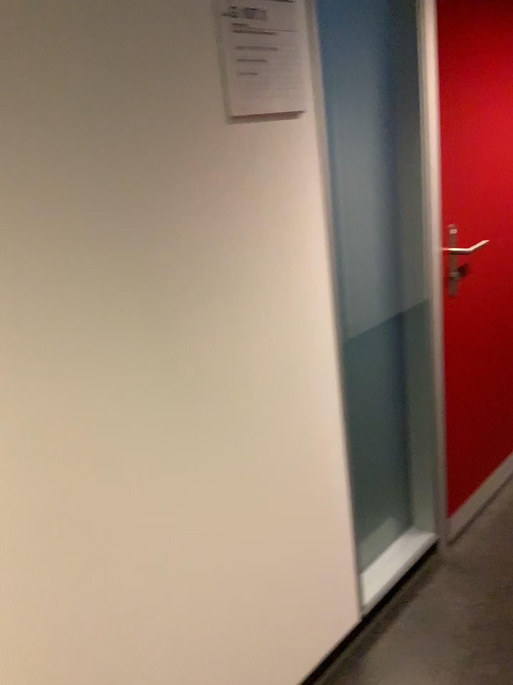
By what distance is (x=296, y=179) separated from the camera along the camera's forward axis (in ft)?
4.14

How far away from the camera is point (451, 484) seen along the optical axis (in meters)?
2.13

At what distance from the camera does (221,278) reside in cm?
114

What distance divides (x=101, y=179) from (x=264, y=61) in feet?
1.48

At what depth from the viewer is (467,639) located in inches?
66.1

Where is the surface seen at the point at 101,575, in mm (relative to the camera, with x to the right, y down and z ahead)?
(-277, 432, 1030)

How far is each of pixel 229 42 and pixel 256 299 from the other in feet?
1.62

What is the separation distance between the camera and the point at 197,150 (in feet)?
3.46

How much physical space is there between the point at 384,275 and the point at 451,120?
0.51m

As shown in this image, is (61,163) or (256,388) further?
(256,388)

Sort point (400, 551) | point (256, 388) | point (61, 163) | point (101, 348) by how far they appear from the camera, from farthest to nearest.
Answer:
point (400, 551), point (256, 388), point (101, 348), point (61, 163)

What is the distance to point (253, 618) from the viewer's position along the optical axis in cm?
136

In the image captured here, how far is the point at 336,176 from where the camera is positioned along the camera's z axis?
150cm

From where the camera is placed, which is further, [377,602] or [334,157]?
[377,602]

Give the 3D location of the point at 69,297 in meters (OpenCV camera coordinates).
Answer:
(-0.30, -0.06, 0.92)

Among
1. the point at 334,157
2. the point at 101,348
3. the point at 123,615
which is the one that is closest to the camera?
the point at 101,348

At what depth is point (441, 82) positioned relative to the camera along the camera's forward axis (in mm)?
1646

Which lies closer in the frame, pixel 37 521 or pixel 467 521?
pixel 37 521

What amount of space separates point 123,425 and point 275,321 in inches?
16.5

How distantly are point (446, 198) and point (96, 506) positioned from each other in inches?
54.7

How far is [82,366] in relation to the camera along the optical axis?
95 centimetres

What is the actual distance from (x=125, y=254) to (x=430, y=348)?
1149mm

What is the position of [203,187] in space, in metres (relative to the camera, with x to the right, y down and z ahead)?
(-0.10, -0.28, 1.08)
